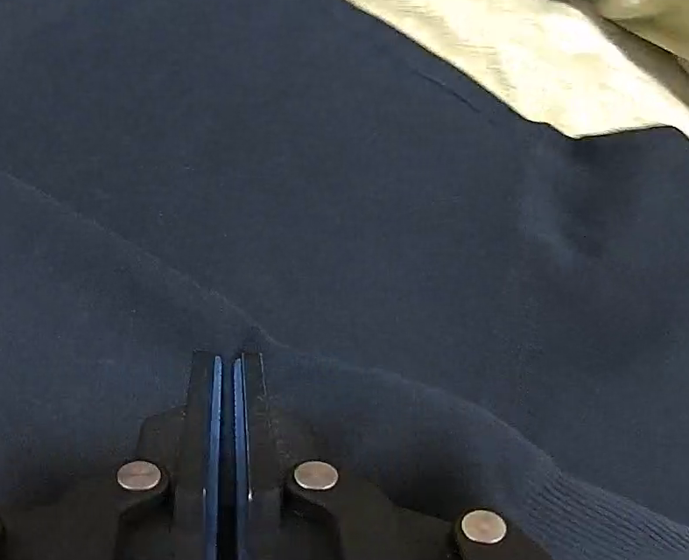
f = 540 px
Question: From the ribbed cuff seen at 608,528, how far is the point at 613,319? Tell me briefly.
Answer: Around 6.3 centimetres, point to point.

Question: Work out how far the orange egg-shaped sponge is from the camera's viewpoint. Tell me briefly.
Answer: I can't spot any orange egg-shaped sponge.

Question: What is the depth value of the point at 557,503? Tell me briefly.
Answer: Estimated at 11.6 centimetres.

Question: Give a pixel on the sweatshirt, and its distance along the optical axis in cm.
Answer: 127,161, 15.5 centimetres

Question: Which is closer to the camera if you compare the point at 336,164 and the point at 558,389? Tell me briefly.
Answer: the point at 558,389

